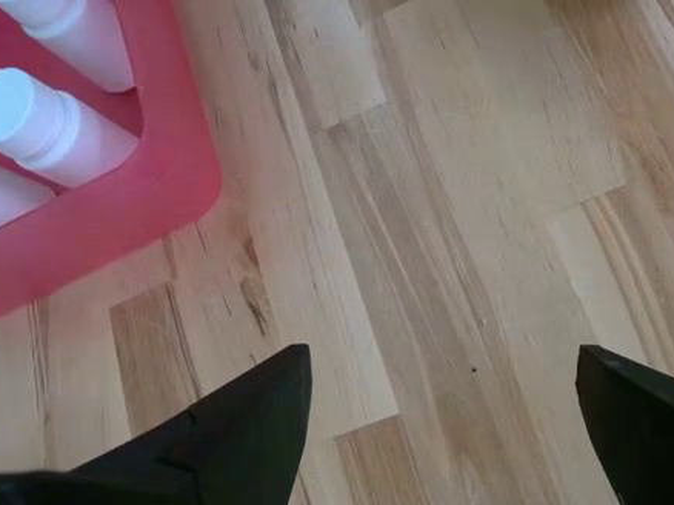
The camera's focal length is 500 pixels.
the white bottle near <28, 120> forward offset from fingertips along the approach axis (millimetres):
124
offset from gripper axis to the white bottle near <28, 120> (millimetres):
171 left; 45 up
